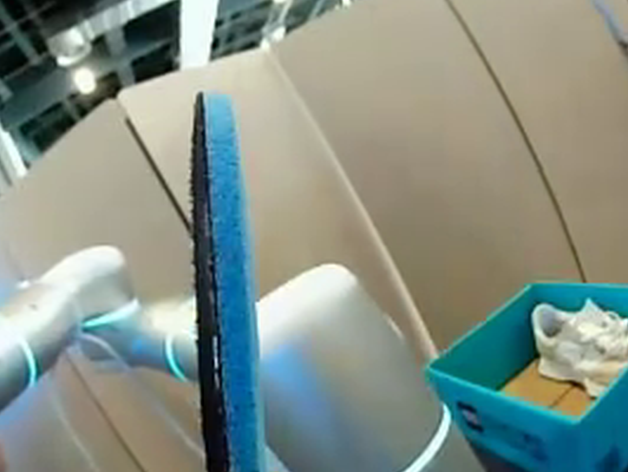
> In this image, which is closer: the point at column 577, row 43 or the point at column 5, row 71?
For the point at column 577, row 43 versus the point at column 5, row 71, closer to the camera is the point at column 577, row 43.
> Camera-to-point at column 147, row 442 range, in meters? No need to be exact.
The camera sees the point at column 147, row 442 at a depth of 1.8 meters.
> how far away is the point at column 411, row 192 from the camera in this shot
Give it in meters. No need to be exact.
In this image, the depth of the point at column 411, row 192 is roughly 2.1 meters.
